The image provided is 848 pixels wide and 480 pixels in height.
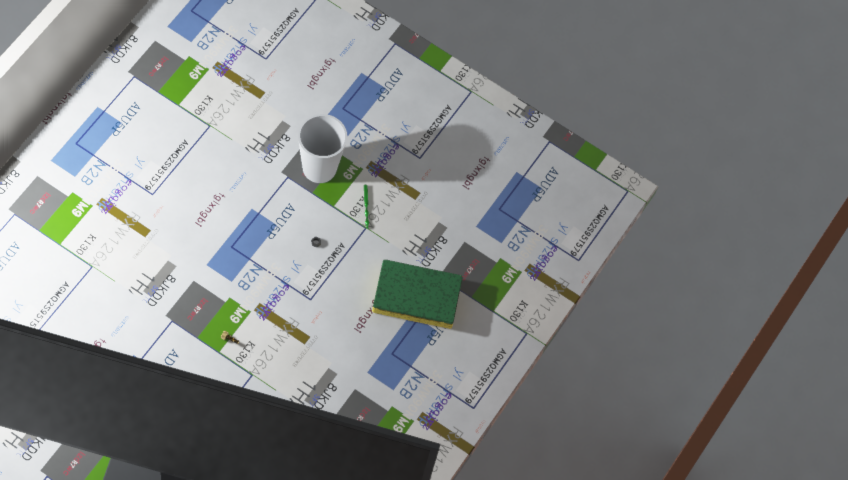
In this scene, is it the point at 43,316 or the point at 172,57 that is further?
the point at 172,57

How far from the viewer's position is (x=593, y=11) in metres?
3.931

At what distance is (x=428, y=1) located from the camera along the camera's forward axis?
3.907 m

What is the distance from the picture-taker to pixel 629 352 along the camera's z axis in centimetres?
364.0

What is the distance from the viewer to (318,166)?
2.756 meters

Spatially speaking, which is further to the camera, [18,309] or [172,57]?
[172,57]

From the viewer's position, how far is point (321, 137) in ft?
9.176

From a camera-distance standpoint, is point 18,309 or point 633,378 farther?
point 633,378

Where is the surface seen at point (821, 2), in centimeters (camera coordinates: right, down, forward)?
(79.5, -47.5, 398.7)

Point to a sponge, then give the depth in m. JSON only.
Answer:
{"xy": [417, 294], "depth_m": 2.735}

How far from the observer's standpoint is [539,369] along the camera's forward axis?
3.610m

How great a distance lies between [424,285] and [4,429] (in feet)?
1.954

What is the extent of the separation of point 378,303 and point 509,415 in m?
0.901

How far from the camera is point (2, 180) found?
9.110 feet

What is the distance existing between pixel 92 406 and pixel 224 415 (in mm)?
189

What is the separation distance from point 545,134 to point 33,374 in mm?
930

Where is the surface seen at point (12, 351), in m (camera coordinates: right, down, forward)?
(-0.455, 0.123, 2.205)

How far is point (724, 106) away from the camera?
386.9 cm
